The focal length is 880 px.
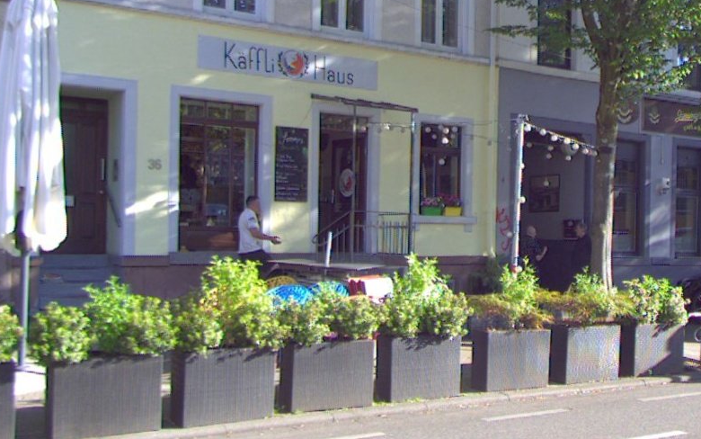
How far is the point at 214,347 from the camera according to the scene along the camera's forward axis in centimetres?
754

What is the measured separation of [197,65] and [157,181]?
190cm

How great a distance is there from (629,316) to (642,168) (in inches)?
393

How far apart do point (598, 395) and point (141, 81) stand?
8.67m

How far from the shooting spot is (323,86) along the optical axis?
612 inches

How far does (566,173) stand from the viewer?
62.4 feet

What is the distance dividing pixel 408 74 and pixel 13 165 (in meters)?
8.98

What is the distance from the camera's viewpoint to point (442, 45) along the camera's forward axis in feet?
55.9

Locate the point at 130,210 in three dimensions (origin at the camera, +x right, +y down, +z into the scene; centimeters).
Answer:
(-333, -13, 1399)

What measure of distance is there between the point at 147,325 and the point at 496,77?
11.7 m

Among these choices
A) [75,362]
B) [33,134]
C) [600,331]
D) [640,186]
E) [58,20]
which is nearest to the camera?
[75,362]

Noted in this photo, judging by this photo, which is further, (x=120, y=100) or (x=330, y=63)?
(x=330, y=63)

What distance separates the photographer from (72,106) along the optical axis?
14.5 metres

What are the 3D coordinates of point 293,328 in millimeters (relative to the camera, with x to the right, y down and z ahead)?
(-495, 937, 7947)

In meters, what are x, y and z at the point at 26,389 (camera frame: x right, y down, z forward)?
(-2.91, 1.49, 8.33)

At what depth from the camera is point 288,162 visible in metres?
15.2

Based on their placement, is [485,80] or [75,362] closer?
[75,362]

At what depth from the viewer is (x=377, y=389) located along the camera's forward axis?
857 cm

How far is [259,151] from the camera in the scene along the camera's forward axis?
1496 cm

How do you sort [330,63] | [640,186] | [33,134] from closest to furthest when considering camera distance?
1. [33,134]
2. [330,63]
3. [640,186]

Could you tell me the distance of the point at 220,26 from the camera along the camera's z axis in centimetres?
1466

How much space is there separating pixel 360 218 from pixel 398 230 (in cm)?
77
